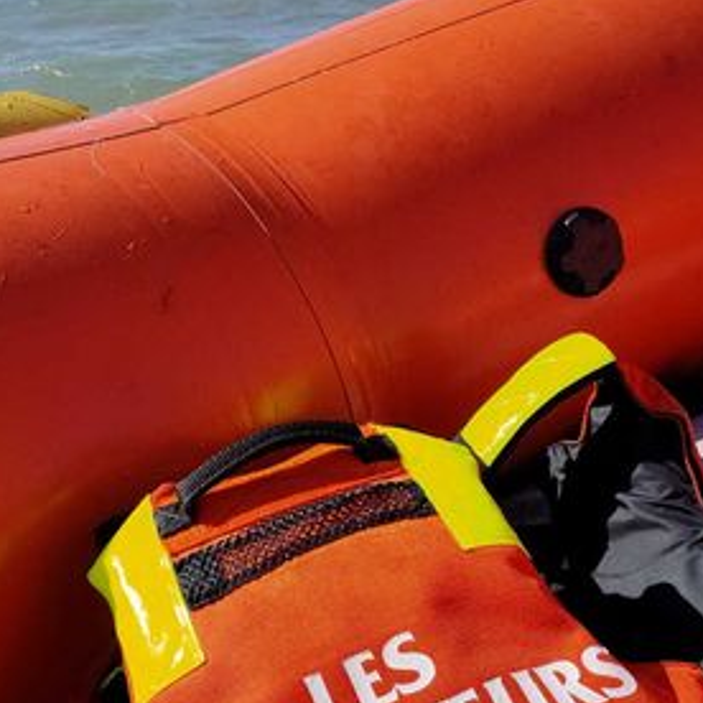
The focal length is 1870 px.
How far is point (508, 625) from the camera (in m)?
1.001
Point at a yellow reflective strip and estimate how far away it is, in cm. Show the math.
Position in the image: (146, 607)
Endpoints: (133, 510), (161, 691)
Apparent size = √((161 - 133)² + (691 - 510)²) = 183 px
Physical size ≈ 10.0 cm
Distance from the camera = focal length × physical size / apparent size = 1870 × 10.0 / 183 = 102.2 cm
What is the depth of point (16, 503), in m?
1.091
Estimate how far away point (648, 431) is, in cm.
124.1
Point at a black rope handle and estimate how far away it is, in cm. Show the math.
Position in the image: (258, 449)
Endpoints: (156, 510), (383, 436)
Apparent size = √((383 - 156)² + (510 - 436)²) = 239 px
Physical size ≈ 13.7 cm
Distance from the camera = focal length × physical size / apparent size = 1870 × 13.7 / 239 = 107.2 cm
